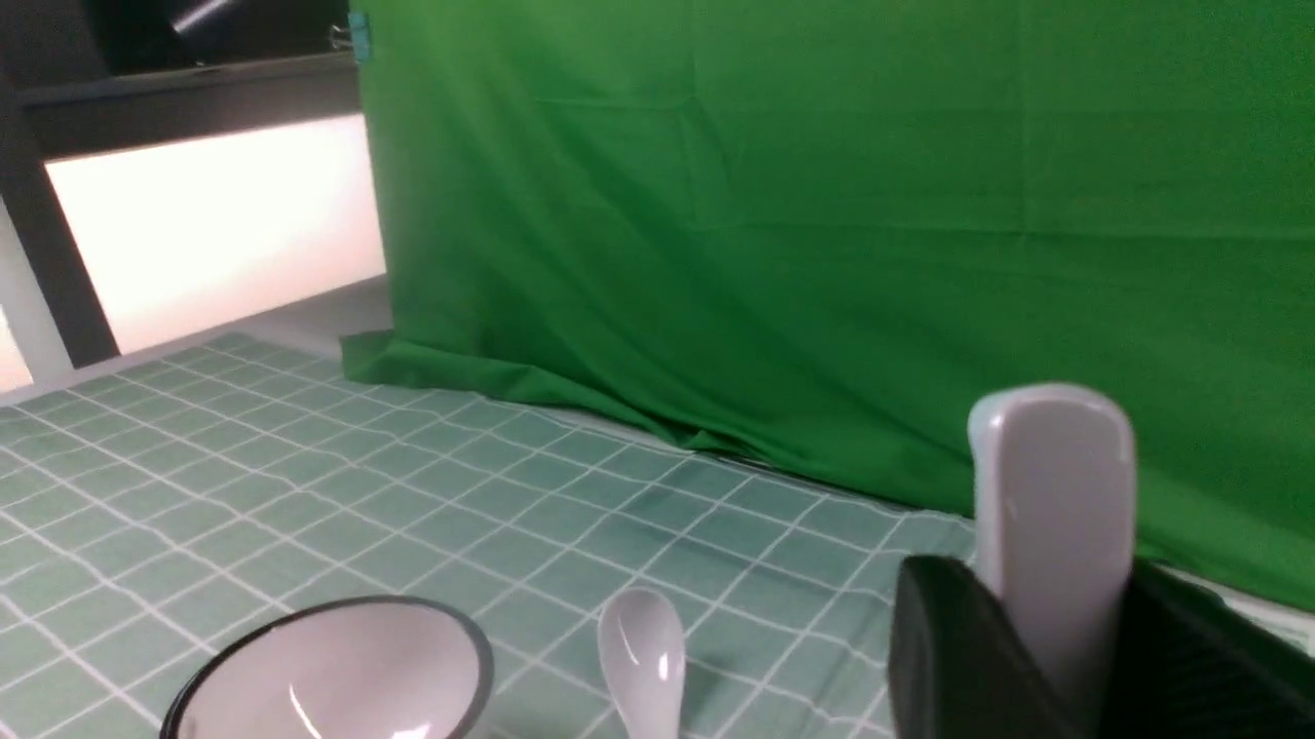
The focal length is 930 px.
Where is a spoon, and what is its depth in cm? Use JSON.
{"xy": [641, 634], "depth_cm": 41.2}
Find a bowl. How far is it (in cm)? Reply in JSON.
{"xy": [367, 668], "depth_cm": 37.9}
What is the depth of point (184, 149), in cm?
111.4
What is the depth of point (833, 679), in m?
0.404
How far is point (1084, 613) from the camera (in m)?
0.111
